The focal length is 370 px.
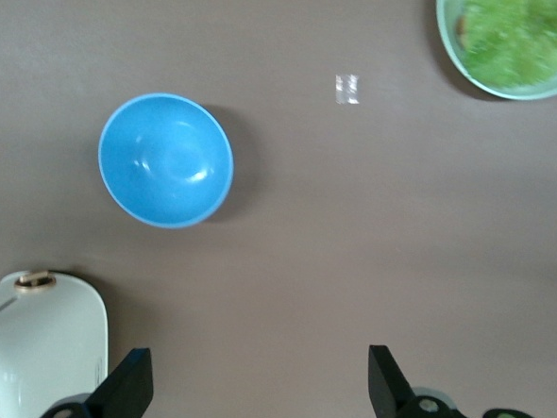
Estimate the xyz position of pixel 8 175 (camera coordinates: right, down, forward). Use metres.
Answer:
(-0.318, -0.039, 0.433)

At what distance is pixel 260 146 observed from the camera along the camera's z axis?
422 mm

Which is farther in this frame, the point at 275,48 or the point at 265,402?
the point at 265,402

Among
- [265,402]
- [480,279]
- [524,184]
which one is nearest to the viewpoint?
[524,184]

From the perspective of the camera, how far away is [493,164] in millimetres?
422

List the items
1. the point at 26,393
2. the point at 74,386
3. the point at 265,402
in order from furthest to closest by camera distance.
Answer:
1. the point at 265,402
2. the point at 74,386
3. the point at 26,393

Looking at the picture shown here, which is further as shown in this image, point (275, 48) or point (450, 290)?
point (450, 290)

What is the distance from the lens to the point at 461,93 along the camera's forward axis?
0.403m

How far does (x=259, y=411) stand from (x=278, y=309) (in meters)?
0.166

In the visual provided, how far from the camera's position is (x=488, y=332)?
0.474 m

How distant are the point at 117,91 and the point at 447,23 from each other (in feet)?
1.173

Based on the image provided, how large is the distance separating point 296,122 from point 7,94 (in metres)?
0.324

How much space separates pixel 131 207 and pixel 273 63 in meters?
0.216

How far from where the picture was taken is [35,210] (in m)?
0.443

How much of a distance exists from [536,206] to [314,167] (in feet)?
0.897

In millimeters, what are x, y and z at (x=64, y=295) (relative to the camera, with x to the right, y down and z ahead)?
(-242, 98, 413)

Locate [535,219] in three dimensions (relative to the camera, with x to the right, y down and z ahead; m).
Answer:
(0.314, 0.013, 0.436)

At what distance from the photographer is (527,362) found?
48.5 centimetres

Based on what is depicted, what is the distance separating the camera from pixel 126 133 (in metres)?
0.382

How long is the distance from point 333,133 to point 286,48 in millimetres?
105

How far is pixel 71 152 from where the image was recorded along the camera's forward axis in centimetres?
42.6

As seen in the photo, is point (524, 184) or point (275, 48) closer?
point (275, 48)

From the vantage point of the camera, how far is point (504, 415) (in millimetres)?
95
